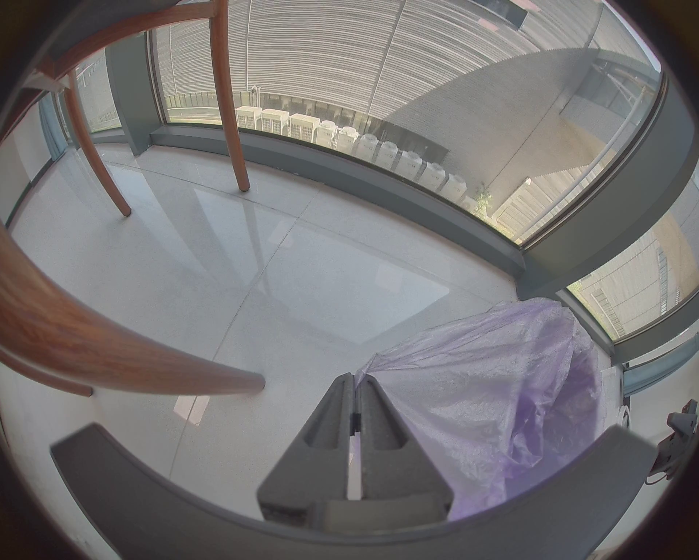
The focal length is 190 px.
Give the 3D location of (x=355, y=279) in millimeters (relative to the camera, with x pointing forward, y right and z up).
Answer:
(355, 10, 3)

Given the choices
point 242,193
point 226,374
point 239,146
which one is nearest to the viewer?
point 226,374

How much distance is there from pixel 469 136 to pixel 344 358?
53.5 cm

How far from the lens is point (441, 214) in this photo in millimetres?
433

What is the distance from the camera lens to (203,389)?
0.10 meters

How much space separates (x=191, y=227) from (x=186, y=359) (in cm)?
38.2

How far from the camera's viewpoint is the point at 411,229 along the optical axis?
0.45 m

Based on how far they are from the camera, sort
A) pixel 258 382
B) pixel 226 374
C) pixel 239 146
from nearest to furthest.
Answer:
pixel 226 374 → pixel 258 382 → pixel 239 146

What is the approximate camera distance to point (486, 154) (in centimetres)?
33.6

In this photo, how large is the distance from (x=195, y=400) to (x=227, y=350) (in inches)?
3.86

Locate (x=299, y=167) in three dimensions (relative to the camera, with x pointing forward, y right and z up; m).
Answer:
(0.430, -0.130, 0.290)

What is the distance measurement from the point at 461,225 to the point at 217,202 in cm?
60.2

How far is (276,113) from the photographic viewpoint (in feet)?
1.29

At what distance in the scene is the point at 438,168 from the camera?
412mm

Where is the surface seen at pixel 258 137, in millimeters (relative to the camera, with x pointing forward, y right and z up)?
(431, -263, 410)

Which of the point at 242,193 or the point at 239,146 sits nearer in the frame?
the point at 239,146

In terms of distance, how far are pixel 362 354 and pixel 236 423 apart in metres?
0.22

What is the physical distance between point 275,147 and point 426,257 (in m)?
0.48

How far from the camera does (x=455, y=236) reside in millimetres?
454

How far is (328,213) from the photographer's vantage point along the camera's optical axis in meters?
0.41

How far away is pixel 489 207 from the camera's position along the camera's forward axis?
43.3cm

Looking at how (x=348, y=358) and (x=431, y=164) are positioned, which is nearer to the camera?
(x=348, y=358)

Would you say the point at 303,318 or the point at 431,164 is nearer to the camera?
the point at 303,318
